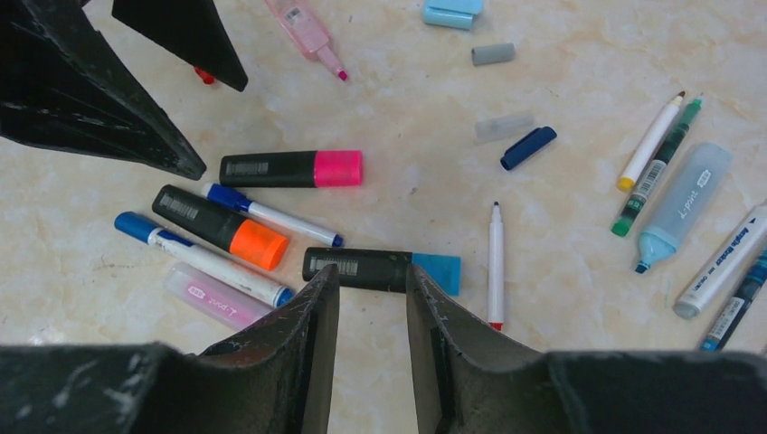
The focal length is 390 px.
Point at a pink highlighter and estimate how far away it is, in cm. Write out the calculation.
Position in the image: (307, 32)
Edges: (297, 46), (323, 27)
Size in pixels = √((323 - 297)² + (46 - 27)²) = 32 px
True size ≈ 2.6 cm
Depth = focal length · true size / size in pixels = 390 · 2.6 / 32 = 31.7 cm
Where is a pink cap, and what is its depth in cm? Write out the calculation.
Position in the image: (336, 163)
Edges: (314, 169), (362, 169)
Size in pixels = 362 - 314 = 48 px
True size ≈ 3.4 cm
Depth = focal length · true size / size in pixels = 390 · 3.4 / 48 = 27.6 cm
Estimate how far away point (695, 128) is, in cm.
27.7
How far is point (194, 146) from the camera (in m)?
0.306
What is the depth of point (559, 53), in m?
0.299
